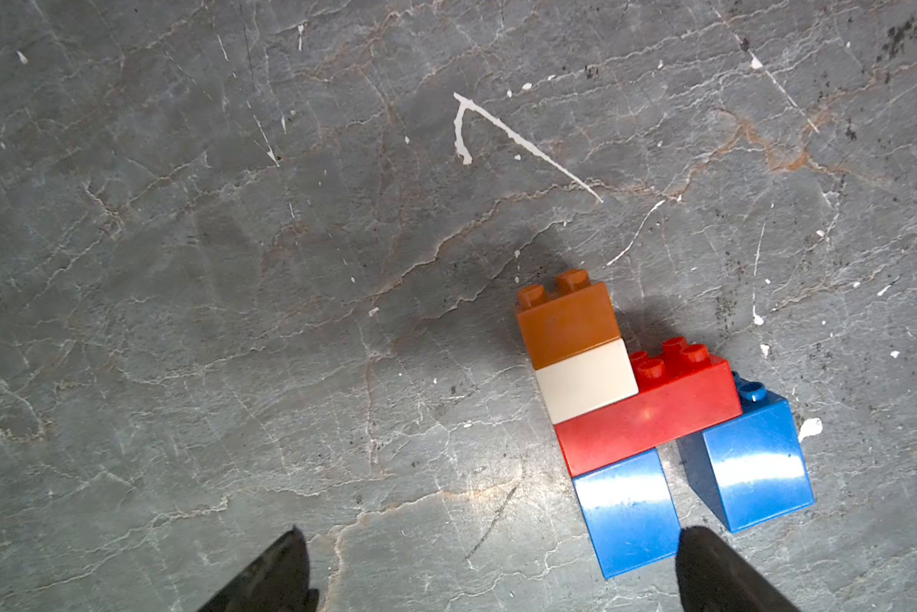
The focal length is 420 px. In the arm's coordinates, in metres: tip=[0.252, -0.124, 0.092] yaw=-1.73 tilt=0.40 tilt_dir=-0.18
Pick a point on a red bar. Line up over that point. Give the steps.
Red bar: at (688, 397)
Where the gripper would land: (497, 440)
Error right in the image ≈ 0.065 m
Error up in the image ≈ 0.025 m
Image right, in the arm's axes = (cos(yaw), sin(yaw)) = (cos(-1.73), sin(-1.73)) = (-0.159, -0.987)
Image up, in the arm's axes = (-sin(yaw), cos(yaw)) = (0.987, -0.159)
Move = error right × image right + error up × image up = 0.065 × (-0.159, -0.987) + 0.025 × (0.987, -0.159) = (0.014, -0.068) m
Target = tip + move = (0.252, -0.124) + (0.014, -0.068) = (0.266, -0.192) m
Length of the move = √(0.014² + (-0.068)²) = 0.069 m
Lined up before moving (within 0.02 m)? 0.069 ≥ 0.02, so no
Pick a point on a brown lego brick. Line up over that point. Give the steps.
Brown lego brick: at (568, 320)
Where the gripper would land: (497, 440)
Error right in the image ≈ 0.023 m
Error up in the image ≈ 0.049 m
Image right, in the arm's axes = (cos(yaw), sin(yaw)) = (cos(-1.73), sin(-1.73)) = (-0.159, -0.987)
Image up, in the arm's axes = (-sin(yaw), cos(yaw)) = (0.987, -0.159)
Move = error right × image right + error up × image up = 0.023 × (-0.159, -0.987) + 0.049 × (0.987, -0.159) = (0.045, -0.030) m
Target = tip + move = (0.252, -0.124) + (0.045, -0.030) = (0.297, -0.154) m
Length of the move = √(0.045² + (-0.030)²) = 0.054 m
Lined up before moving (within 0.02 m)? 0.054 ≥ 0.02, so no
